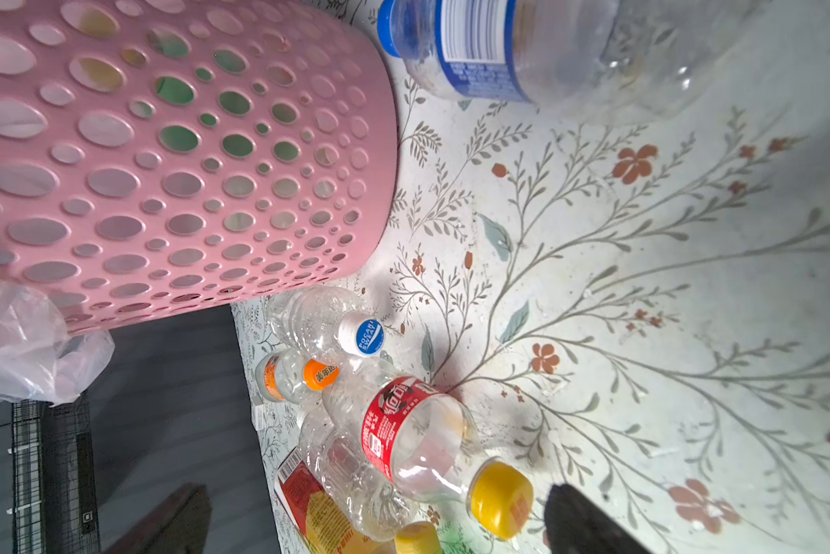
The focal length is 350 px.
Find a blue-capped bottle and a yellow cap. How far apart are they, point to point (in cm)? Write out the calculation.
Blue-capped bottle: pixel (321, 318), depth ≈ 27.6 cm
Yellow cap: pixel (501, 496), depth ≈ 16.4 cm
Difference across the image ≈ 12.6 cm
Depth difference = 27.6 - 16.4 = 11.2 cm
Total distance = √(difference across the image² + depth difference²) = √(12.6² + 11.2²) = 16.9 cm
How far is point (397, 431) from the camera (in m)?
0.20
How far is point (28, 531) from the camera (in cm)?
56.6
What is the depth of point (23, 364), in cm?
16.9
